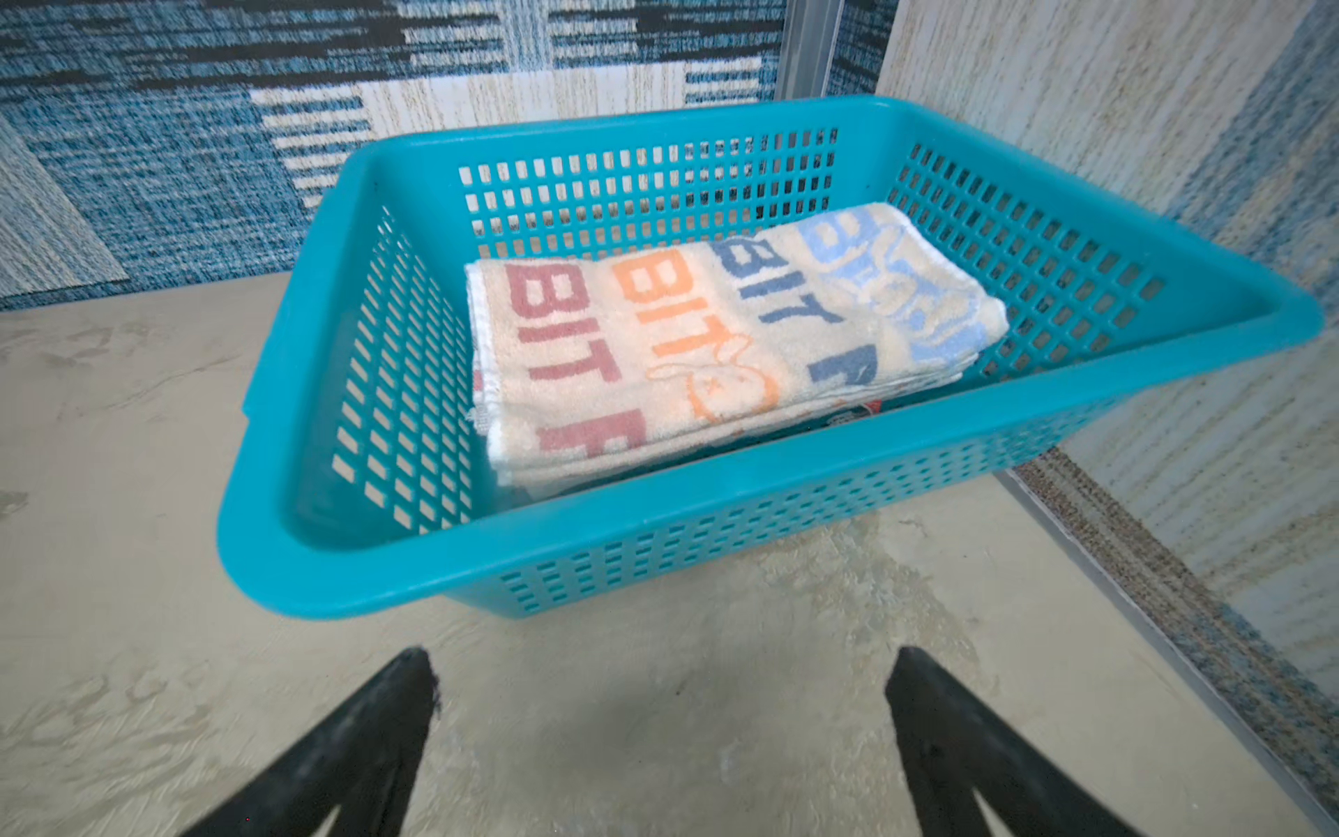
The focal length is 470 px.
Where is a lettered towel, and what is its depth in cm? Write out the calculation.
Position in the image: (648, 356)
Edges: (477, 383), (1002, 307)
Size in pixels = sqrt((1002 - 477)^2 + (383 - 307)^2) = 530 px
True size ≈ 25.1 cm
Depth = focal length * true size / size in pixels = 470 * 25.1 / 530 = 22.3 cm
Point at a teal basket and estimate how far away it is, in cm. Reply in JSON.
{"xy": [365, 518], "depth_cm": 13.6}
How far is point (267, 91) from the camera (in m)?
0.335
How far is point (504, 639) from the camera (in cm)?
19.2
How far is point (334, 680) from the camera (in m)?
0.180
